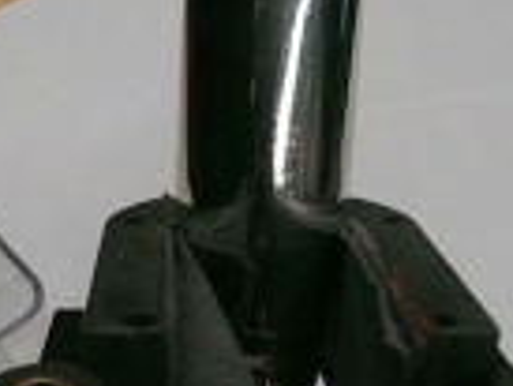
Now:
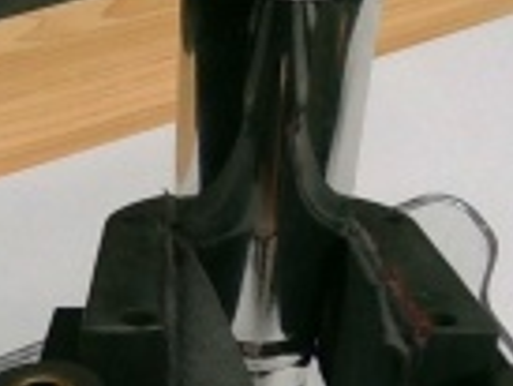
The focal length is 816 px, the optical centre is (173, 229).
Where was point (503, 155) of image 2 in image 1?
[109, 71]
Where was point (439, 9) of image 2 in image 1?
out of view
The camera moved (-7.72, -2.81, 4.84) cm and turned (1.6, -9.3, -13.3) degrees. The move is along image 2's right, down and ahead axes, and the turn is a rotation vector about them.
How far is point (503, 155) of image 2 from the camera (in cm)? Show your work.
Same point in image 1: (109, 71)
Lens distortion: small
Without the rotation = (109, 71) rotated by (-1.6, 9.3, 13.3) degrees = (276, 99)
Disparity in x = 276 - 503 = -227 px
Pixels from centre = 276 - 173 = 103 px
Depth = (focal length × move right - pixels from centre × move ahead) / disparity = (816 × (-7.72) - 103 × 4.84) / (-227) = (-6299.52 - 498.52) / (-227) = -6798.04 / (-227) = 29.9 cm
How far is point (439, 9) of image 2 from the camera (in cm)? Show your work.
Same point in image 1: out of view, so can't triangulate
Estimated depth ≈ 37.2 cm
